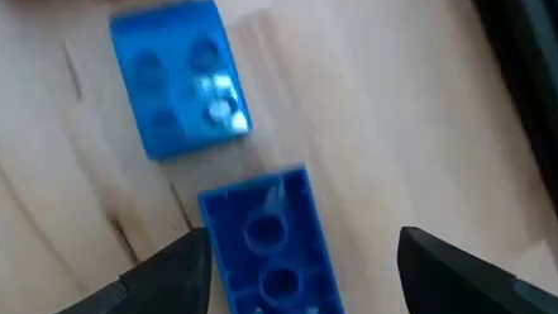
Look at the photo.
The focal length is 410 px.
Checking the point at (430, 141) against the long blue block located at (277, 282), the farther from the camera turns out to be the point at (430, 141).
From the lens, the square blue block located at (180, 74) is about 4.6 inches away.
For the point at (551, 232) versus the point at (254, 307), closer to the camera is the point at (254, 307).
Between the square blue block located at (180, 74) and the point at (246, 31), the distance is 1.4 inches.
